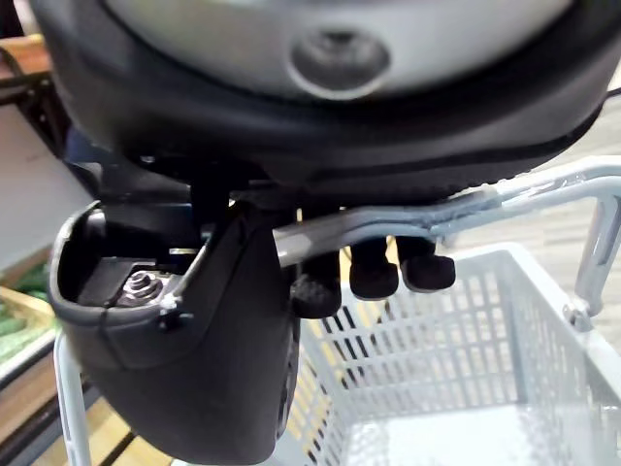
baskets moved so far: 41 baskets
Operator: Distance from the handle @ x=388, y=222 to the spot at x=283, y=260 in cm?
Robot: 3.6 cm
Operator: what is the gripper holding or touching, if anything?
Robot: the grey basket's handle
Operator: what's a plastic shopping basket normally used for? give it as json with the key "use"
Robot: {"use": "carrying items while shopping"}
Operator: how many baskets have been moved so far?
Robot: 41 baskets
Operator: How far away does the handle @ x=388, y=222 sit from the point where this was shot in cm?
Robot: 9.2 cm
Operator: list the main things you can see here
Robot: black robot hand, grey plastic basket, light floor
